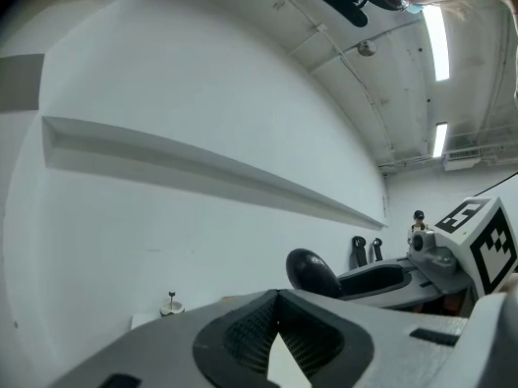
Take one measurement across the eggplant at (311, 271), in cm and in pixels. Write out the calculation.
True size ~ 5.3 cm
Edges: (285, 265), (336, 277)
Size in the image = sqrt((336 - 285)**2 + (277 - 265)**2) = 52 px
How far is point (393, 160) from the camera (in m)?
3.295
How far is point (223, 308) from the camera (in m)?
0.077
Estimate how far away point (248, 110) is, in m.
0.781
